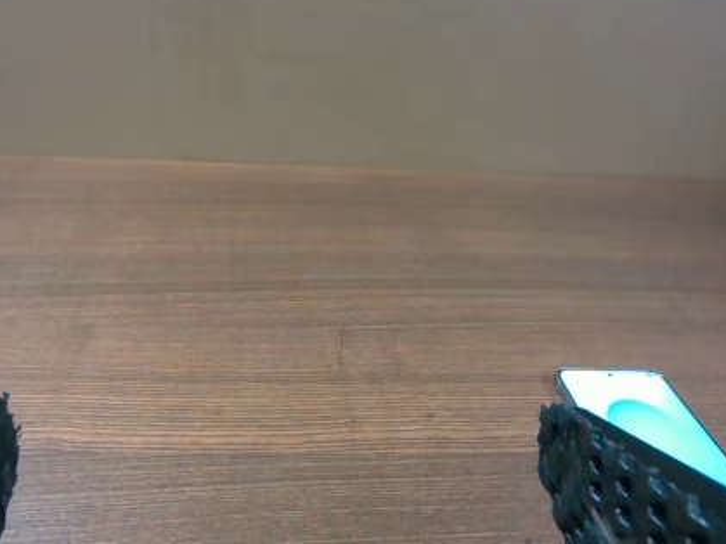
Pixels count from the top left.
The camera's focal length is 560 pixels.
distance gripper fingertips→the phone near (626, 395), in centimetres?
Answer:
33.0
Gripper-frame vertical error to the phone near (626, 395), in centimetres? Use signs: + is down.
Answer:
16.8
